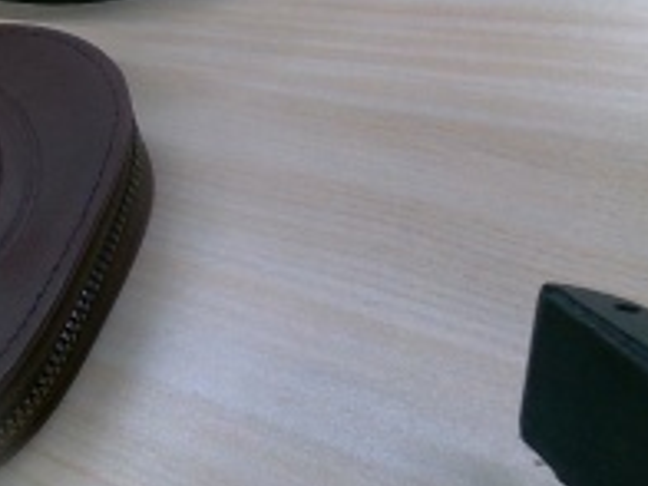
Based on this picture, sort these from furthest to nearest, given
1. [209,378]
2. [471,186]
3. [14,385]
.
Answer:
[471,186] > [209,378] > [14,385]

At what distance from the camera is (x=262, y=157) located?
0.176 meters

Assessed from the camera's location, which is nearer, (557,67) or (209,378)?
(209,378)

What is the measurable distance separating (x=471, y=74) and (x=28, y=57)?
0.106m

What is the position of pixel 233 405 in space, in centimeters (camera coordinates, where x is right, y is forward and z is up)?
(-1.9, 14.4, -3.3)

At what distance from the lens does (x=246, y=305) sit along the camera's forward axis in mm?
156

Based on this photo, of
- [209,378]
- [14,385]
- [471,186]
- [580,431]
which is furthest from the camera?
[471,186]

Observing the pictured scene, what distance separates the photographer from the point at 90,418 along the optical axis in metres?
0.144

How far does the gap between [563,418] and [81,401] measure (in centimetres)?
9.6

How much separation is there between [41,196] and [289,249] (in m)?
0.055

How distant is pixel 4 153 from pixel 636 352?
0.123m

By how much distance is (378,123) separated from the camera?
0.585 ft

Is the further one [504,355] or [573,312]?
[504,355]

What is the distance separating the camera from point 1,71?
159 millimetres

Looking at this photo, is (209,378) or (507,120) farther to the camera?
(507,120)

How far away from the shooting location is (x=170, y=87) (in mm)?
189

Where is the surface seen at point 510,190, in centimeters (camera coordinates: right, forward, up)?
(3.9, 16.7, 1.1)

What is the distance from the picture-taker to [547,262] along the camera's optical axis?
15.7 cm

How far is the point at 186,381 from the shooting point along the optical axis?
0.148m

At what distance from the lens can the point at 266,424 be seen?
14.2 cm

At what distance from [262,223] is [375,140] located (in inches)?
1.32

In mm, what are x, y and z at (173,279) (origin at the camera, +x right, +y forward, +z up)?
(-34, 160, -8)

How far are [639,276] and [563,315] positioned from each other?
0.069m
